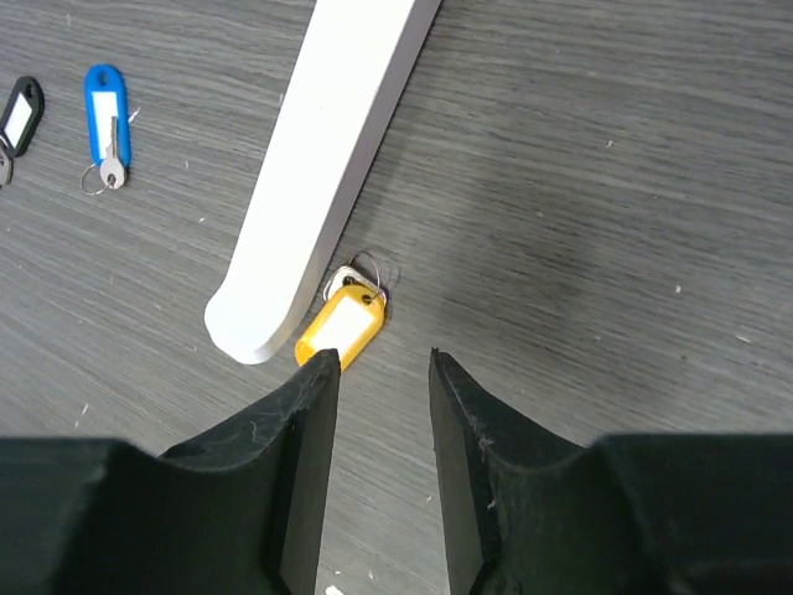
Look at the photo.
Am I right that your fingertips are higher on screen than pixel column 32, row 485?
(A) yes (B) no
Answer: A
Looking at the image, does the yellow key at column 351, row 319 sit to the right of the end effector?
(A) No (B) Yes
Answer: A
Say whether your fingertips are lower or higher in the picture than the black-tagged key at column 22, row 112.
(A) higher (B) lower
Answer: B
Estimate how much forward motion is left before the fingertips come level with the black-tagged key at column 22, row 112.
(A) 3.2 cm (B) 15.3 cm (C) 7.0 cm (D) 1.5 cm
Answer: B
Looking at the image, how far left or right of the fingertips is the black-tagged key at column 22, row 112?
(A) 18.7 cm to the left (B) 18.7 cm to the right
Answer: A
